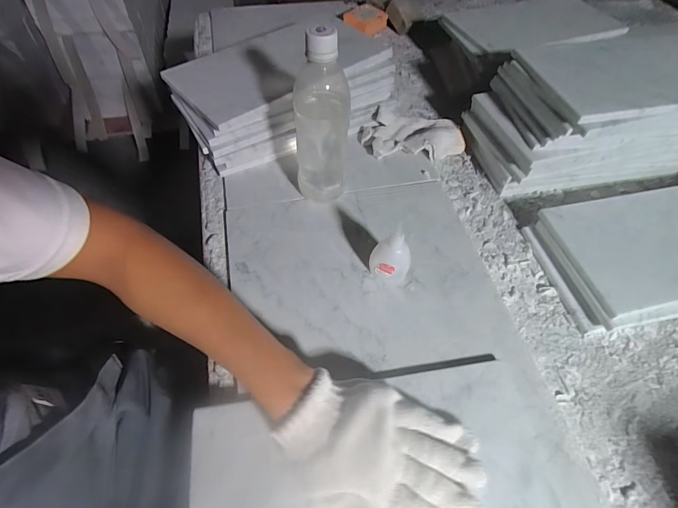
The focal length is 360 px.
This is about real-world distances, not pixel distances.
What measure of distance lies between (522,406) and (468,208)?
0.267 metres

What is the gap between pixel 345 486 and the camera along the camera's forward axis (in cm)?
27.7

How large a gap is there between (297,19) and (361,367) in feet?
2.539

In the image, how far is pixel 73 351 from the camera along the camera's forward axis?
430 millimetres

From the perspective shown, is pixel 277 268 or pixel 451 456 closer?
pixel 451 456

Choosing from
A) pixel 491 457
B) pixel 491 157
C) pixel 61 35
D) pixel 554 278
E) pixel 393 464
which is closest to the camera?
pixel 393 464

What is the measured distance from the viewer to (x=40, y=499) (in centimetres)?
27.9

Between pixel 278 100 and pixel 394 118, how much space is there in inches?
7.88

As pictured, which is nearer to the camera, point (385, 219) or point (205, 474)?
point (205, 474)

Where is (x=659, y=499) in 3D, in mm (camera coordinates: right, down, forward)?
(288, 222, 327)

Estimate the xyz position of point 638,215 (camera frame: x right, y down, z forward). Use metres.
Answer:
(0.390, -0.050, 0.472)

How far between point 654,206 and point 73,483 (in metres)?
0.719

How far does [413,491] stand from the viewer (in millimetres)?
285

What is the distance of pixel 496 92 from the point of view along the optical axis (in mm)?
544

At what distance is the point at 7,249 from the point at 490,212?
0.511 metres

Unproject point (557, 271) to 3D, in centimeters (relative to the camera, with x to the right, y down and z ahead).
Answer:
(27.0, 2.2, 45.0)

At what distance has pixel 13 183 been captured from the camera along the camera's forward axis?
0.733 feet

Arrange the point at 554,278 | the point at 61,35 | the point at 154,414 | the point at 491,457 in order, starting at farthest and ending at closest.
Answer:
the point at 61,35 > the point at 554,278 > the point at 154,414 > the point at 491,457

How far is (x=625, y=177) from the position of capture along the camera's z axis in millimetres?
557

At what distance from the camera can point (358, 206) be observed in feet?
1.605

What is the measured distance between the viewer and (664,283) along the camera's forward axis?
41.1 centimetres

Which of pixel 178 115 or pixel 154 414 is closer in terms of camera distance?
pixel 154 414

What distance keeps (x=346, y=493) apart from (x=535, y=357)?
0.248 metres
